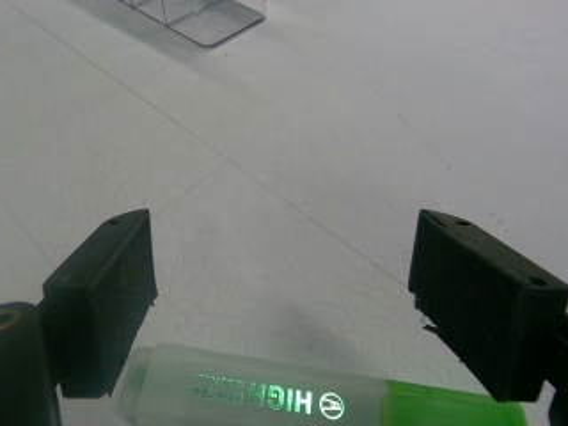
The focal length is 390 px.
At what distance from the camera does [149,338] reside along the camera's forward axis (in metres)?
0.138

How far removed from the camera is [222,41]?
25.4 cm

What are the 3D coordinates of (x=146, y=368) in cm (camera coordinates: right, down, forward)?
(-4.2, 4.8, 11.4)

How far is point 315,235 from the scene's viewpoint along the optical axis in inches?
6.68

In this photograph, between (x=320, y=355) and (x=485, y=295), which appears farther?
(x=320, y=355)

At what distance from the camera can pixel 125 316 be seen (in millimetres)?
78

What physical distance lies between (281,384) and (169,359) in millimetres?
35

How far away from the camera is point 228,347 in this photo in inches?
5.46

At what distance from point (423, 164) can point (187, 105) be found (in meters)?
0.130

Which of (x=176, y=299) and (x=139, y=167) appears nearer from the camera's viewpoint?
(x=176, y=299)

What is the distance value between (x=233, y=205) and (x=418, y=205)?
0.085m

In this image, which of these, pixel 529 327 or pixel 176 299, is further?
pixel 176 299

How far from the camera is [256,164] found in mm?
192

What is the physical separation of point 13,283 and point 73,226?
3.3 cm

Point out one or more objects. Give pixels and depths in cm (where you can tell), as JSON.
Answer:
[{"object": "box", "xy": [196, 16]}, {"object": "highlighter", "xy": [299, 394], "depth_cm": 11.3}]

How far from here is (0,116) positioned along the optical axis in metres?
0.206

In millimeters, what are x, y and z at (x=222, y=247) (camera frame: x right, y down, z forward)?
(-26, 15, 163)

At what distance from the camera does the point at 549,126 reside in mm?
220
